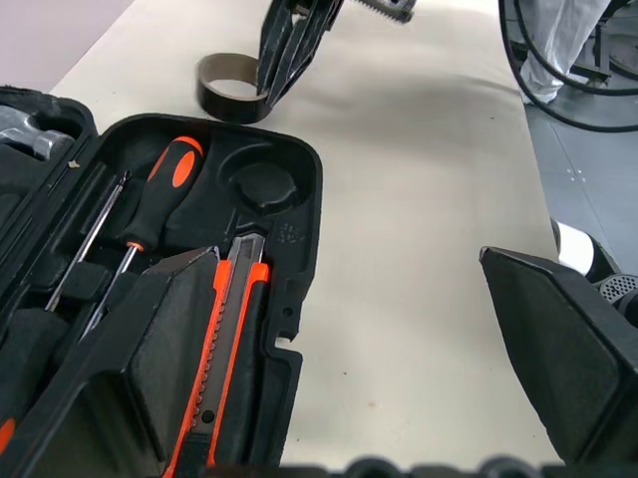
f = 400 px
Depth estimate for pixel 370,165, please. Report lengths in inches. 10.9 in
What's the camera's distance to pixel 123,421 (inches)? 2.4 in
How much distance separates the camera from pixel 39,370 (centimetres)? 16.5 cm
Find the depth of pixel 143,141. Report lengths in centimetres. 25.3 cm
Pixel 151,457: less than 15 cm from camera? yep
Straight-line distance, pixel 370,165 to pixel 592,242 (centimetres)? 26.3 cm
